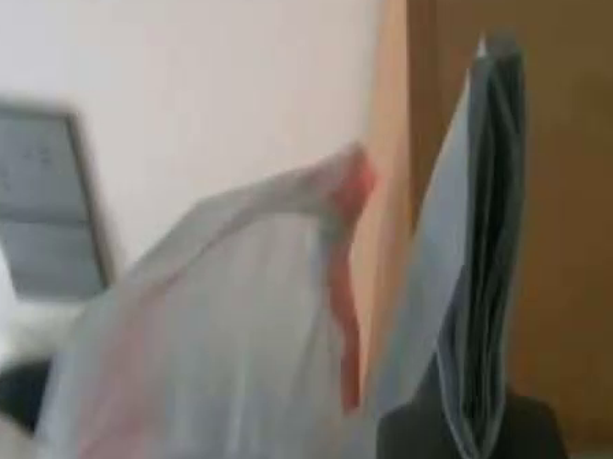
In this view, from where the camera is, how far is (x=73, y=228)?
2.029 feet

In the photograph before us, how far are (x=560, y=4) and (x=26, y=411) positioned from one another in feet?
2.079

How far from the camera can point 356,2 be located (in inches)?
18.69

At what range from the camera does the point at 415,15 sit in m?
0.276

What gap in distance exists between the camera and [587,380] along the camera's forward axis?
18.7 centimetres

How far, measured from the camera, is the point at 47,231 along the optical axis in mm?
623

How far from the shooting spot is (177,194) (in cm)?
59.0

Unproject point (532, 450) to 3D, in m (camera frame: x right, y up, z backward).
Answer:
(0.042, -0.031, -0.116)

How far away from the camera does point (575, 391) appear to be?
184 millimetres

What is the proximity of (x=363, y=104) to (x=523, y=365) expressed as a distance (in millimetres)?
346

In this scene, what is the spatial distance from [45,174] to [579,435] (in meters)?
0.505

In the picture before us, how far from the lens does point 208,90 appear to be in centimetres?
52.9

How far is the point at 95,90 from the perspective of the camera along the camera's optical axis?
541 millimetres

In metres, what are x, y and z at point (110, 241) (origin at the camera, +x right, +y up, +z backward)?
(-0.171, -0.010, -0.628)

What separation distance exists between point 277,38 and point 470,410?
40.6cm

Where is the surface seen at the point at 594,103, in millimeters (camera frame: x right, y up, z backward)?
(115, 38, -255)
